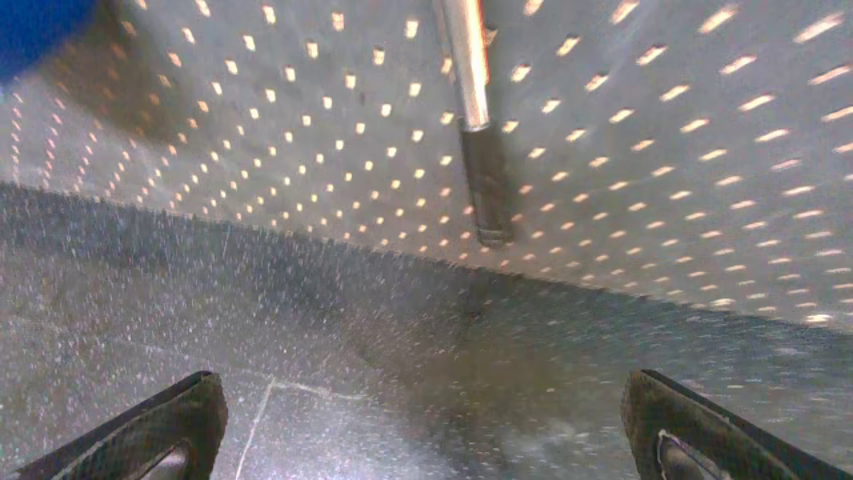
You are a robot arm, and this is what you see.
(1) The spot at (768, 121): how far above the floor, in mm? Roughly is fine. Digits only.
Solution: 148
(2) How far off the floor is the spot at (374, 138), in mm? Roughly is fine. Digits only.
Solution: 110
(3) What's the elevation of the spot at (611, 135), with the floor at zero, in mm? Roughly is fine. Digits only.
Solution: 133
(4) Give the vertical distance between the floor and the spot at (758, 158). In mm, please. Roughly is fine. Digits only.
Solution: 131
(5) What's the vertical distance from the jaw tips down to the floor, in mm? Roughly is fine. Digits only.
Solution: 167
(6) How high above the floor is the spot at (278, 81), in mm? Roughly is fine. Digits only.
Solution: 137
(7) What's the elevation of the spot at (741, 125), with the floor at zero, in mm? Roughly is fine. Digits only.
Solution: 145
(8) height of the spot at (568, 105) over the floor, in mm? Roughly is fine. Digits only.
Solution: 144
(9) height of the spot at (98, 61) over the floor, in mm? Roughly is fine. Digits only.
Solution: 135
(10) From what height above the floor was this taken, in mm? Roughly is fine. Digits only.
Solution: 269
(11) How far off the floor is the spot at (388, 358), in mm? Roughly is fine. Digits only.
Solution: 0
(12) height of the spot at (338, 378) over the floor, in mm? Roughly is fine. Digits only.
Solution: 0
